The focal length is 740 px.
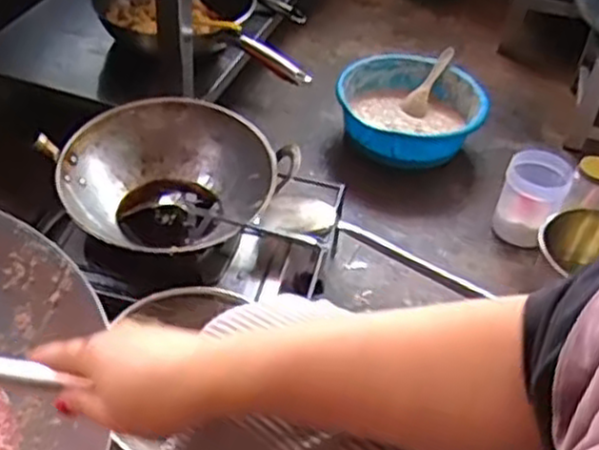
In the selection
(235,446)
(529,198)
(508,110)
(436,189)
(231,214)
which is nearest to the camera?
(235,446)

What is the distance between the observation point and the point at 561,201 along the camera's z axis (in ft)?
3.948

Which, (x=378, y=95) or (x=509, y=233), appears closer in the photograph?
(x=509, y=233)

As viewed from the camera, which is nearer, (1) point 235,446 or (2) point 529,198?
(1) point 235,446

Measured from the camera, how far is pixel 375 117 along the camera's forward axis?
1.417 meters

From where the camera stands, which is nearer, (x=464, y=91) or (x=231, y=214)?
(x=231, y=214)

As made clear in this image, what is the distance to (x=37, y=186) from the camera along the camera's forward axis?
4.099ft

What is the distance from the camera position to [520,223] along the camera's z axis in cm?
122.7

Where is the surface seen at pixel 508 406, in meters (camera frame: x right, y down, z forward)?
(0.109, 0.095, 0.390)

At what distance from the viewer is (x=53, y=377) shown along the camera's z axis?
49.4cm

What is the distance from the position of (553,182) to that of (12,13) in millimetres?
937

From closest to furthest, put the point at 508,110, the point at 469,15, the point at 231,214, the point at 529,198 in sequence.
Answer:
1. the point at 231,214
2. the point at 529,198
3. the point at 508,110
4. the point at 469,15

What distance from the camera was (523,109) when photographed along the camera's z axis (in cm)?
153.2

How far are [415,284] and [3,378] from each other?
0.772 meters

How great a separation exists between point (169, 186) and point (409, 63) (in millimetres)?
605

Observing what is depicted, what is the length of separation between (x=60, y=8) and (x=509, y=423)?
4.378ft

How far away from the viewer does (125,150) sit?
3.491ft

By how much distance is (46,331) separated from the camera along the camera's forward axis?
0.761m

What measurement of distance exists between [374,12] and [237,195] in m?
0.911

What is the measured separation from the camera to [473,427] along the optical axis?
39.9 centimetres

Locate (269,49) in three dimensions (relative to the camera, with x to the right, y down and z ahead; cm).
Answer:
(-5.1, -29.1, 122.7)

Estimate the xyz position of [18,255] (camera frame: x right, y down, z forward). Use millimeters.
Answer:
(-299, 33, 781)

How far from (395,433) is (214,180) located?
2.414ft
